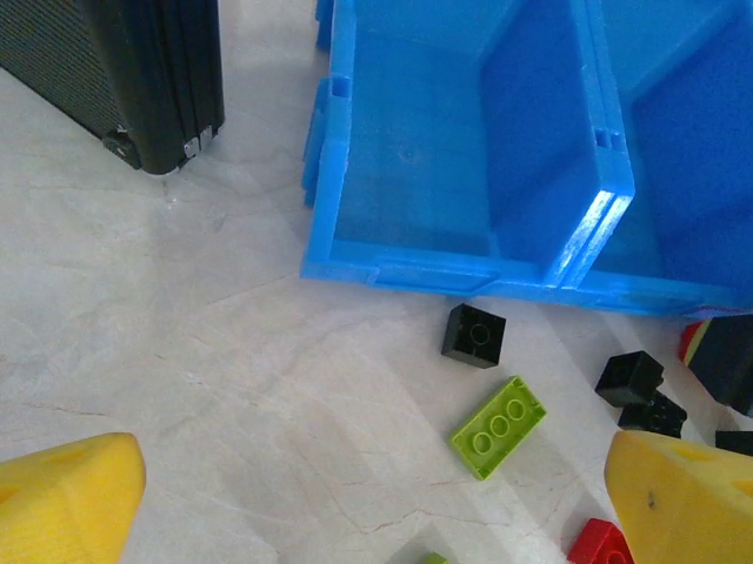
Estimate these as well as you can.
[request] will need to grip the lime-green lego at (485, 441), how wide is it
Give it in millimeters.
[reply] approx. 31 mm
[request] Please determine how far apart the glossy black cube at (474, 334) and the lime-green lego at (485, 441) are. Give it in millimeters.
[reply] approx. 67 mm
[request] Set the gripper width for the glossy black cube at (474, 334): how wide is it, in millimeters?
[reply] approx. 35 mm
